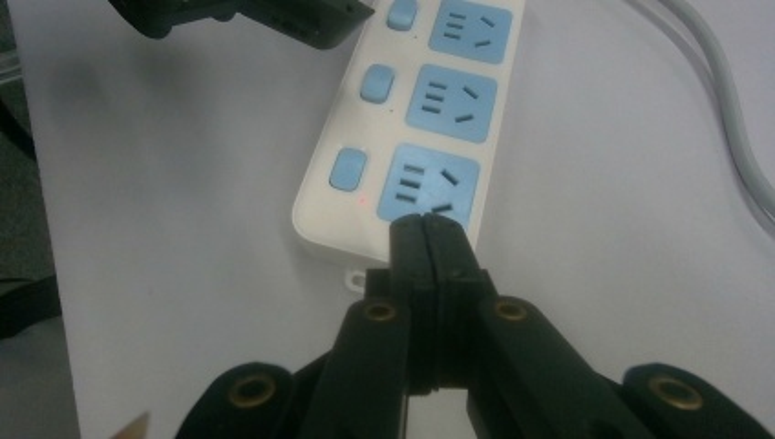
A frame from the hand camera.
The blue switch is at a depth of 0.16m.
In reality, the blue switch is 0.01m wide.
